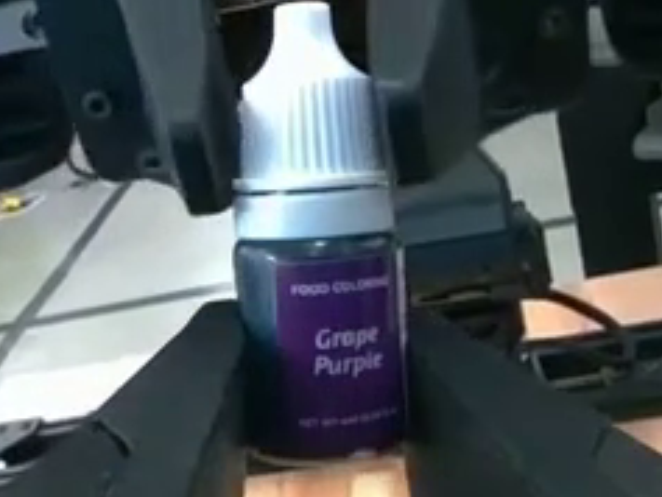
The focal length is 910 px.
The straight-line distance between pixel <32, 417> and the small purple-labelled bottle near <322, 333> is 65 centimetres.
The extra depth of pixel <107, 291> over the small purple-labelled bottle near <322, 333> is 306 centimetres.
For pixel <593, 163> versus pixel <322, 115>, closer to the camera is pixel <322, 115>.
The distance between the lens and pixel <428, 37> is 10 centimetres.
